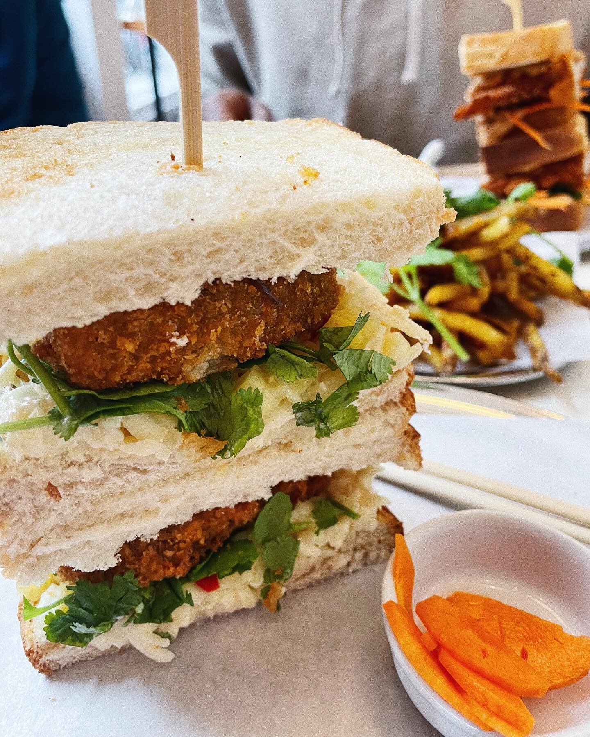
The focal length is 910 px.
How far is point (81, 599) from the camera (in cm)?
23.4
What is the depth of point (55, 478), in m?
0.212
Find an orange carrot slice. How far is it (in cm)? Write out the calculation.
Pixel: (479, 648)
Opposite edges: (419, 604), (543, 695)
Span in the image = sqrt((543 - 419)^2 + (695 - 604)^2) = 154 px
Physical span ≈ 3.6 cm
Depth = focal length * physical span / span in the image = 910 * 3.6 / 154 = 21.3 cm
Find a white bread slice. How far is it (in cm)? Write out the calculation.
Pixel: (307, 576)
Opposite edges: (30, 659), (402, 529)
Span in the image = sqrt((402 - 30)^2 + (659 - 529)^2) = 394 px
Physical span ≈ 11.3 cm
Depth = focal length * physical span / span in the image = 910 * 11.3 / 394 = 26.1 cm
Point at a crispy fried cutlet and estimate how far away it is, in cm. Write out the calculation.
Pixel: (190, 333)
Opposite edges: (53, 366), (339, 293)
Span in the image = sqrt((339 - 53)^2 + (366 - 293)^2) = 295 px
Physical span ≈ 6.8 cm
Depth = focal length * physical span / span in the image = 910 * 6.8 / 295 = 21.0 cm
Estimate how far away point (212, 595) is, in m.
0.247
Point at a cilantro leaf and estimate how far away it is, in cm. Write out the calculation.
Pixel: (94, 609)
Opposite edges: (46, 636), (139, 584)
Span in the image = sqrt((139 - 46)^2 + (636 - 584)^2) = 107 px
Physical span ≈ 2.7 cm
Depth = focal length * physical span / span in the image = 910 * 2.7 / 107 = 23.0 cm
